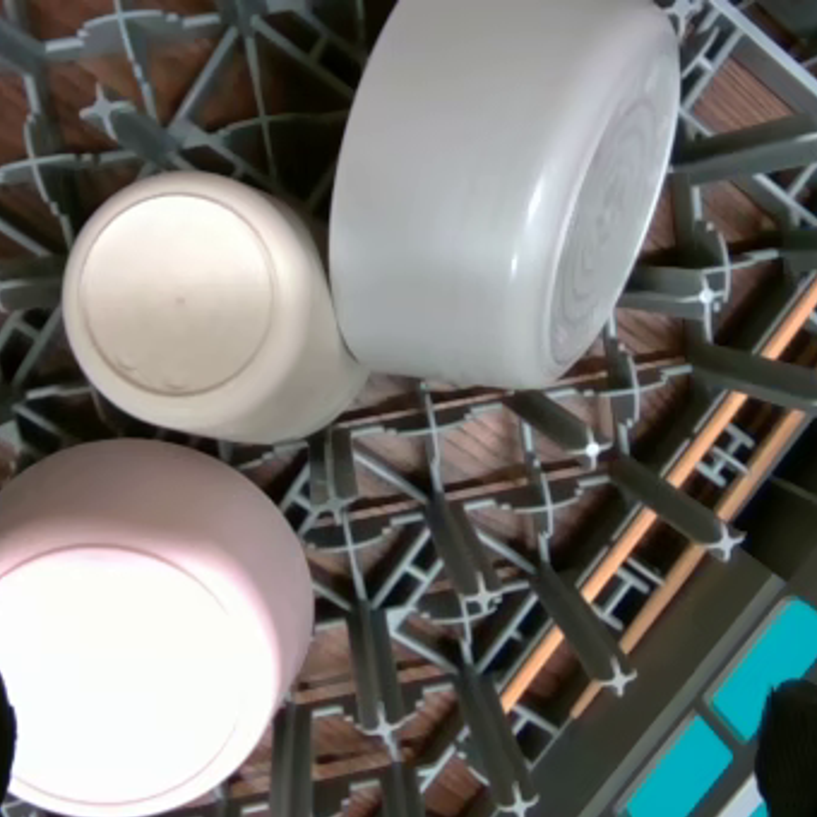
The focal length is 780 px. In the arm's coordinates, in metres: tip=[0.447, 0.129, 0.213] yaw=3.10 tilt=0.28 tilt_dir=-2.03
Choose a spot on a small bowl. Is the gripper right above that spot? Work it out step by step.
Small bowl: at (198, 303)
Going straight down, the gripper lands at: (326, 421)
Error right in the image ≈ -0.032 m
Error up in the image ≈ 0.046 m
Image right, in the arm's axes = (cos(yaw), sin(yaw)) = (cos(3.10), sin(3.10)) = (-0.999, 0.042)
Image up, in the arm's axes = (-sin(yaw), cos(yaw)) = (-0.042, -0.999)
Move = error right * image right + error up * image up = -0.032 * (-0.999, 0.042) + 0.046 * (-0.042, -0.999) = (0.030, -0.047) m
Target = tip + move = (0.447, 0.129) + (0.030, -0.047) = (0.477, 0.082) m
Length of the move = sqrt(0.030^2 + (-0.047)^2) = 0.056 m
Lined up (within 0.02 m)? 0.056 >= 0.02, so no
